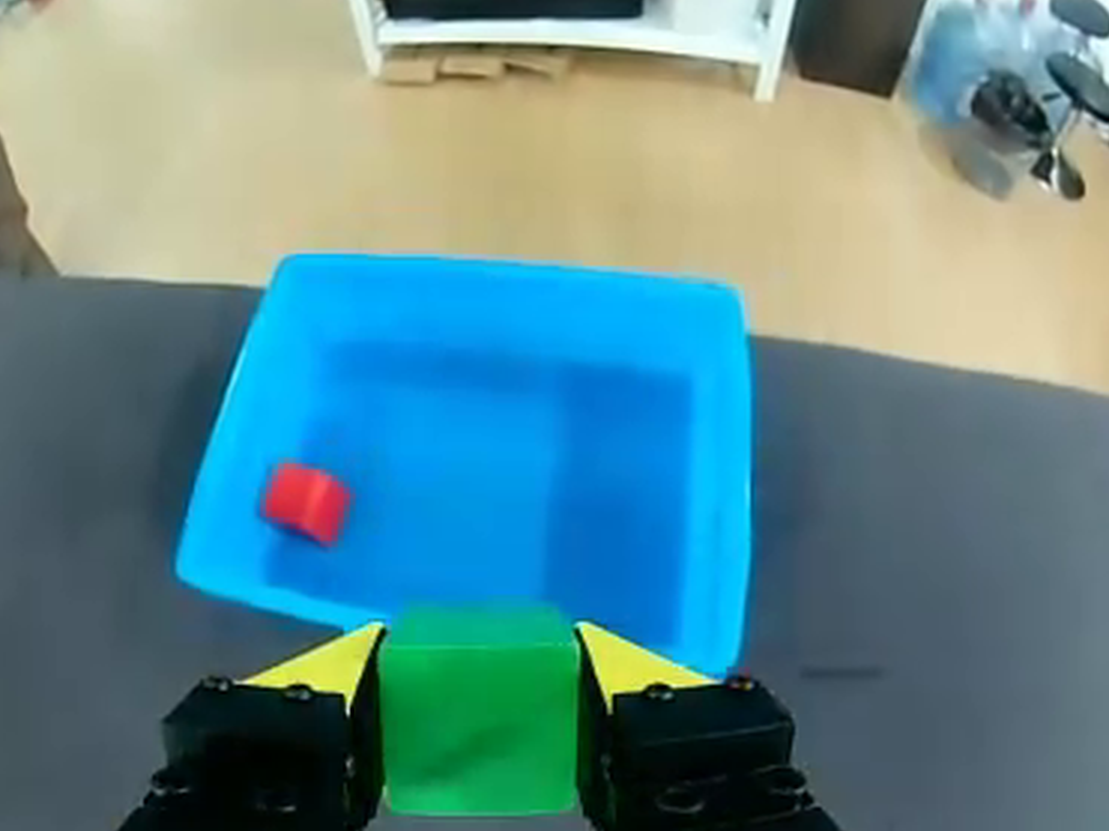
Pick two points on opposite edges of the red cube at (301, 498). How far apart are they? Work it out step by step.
Real span ≈ 4.1 cm
Edge pixels: (267, 485), (345, 516)
Apparent span = √((345 − 267)² + (516 − 485)²) = 84 px
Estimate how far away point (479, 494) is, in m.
0.313
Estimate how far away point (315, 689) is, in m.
0.086
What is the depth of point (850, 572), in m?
0.279
